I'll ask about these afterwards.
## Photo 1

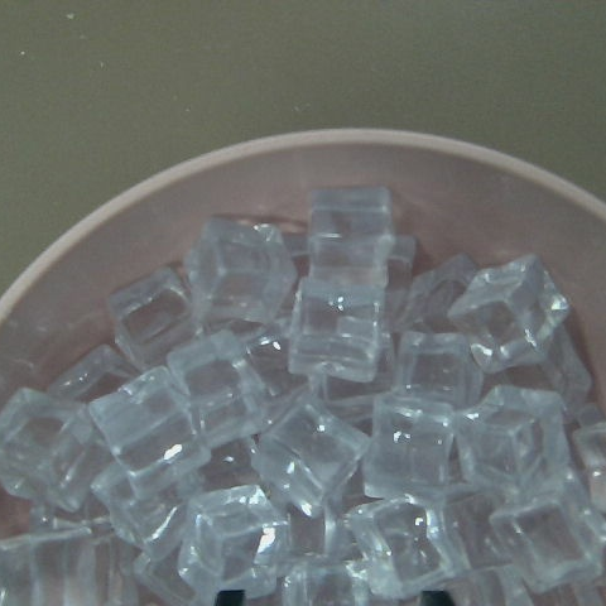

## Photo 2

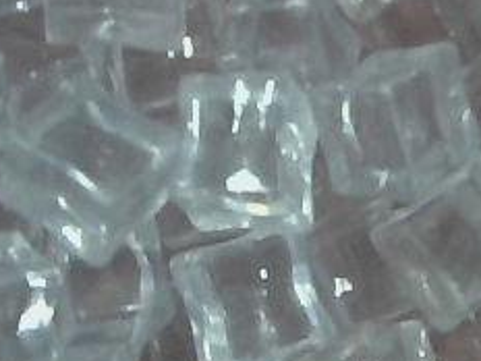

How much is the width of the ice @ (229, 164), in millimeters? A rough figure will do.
25 mm.
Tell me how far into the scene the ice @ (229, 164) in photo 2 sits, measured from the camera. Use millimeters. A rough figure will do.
184 mm.
